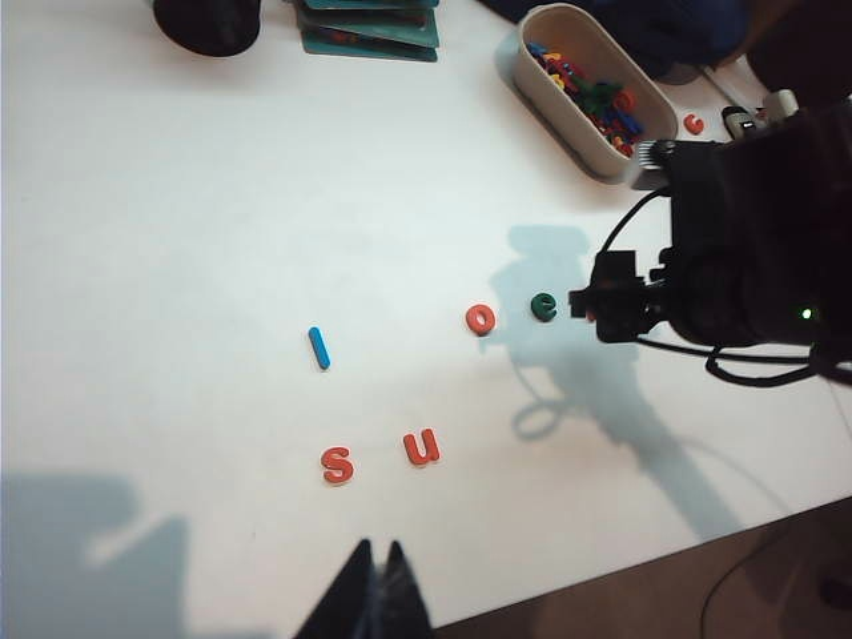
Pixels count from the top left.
Tell me the distance from the camera to the tiny blue magnet near [314, 336]. No need to be exact.

I'd say 437 millimeters.

Work out how far left or right the tiny blue magnet near [314, 336] is from the claw. No need to be exact.

Maybe 83 millimeters left.

